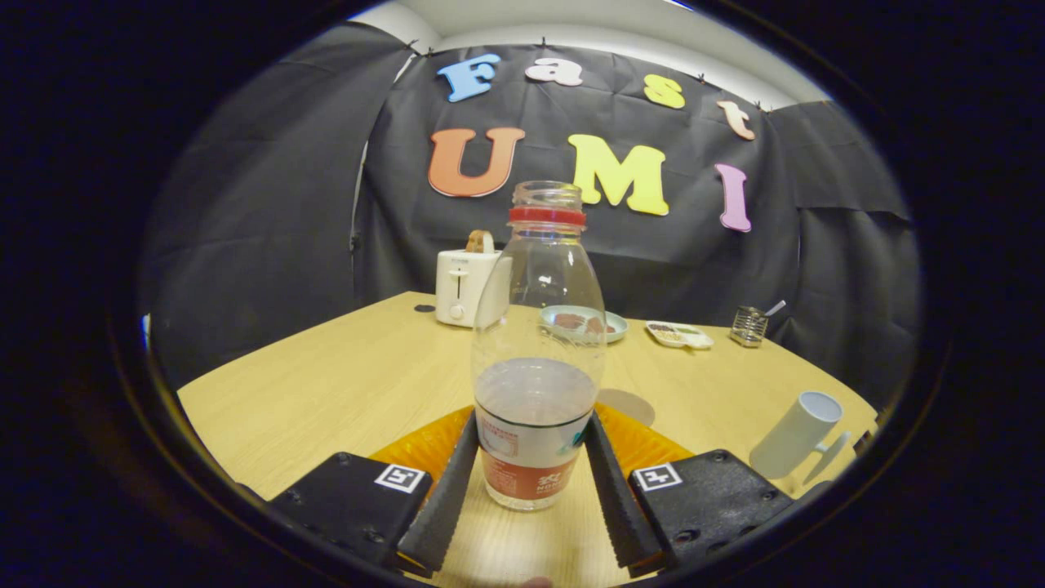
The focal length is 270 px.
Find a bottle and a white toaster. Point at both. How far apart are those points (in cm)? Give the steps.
Bottle: pixel (539, 344), depth: about 9.8 cm
White toaster: pixel (462, 268), depth: about 48.9 cm
Difference across the image: about 16.1 cm
Depth difference = 48.9 - 9.8 = 39.1 cm
Distance = sqrt(difference across the image^2 + depth difference^2) = sqrt(16.1^2 + 39.1^2) = 42.3 cm
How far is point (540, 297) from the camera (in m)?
0.098
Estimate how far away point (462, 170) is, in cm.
75.2
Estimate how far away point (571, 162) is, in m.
0.735
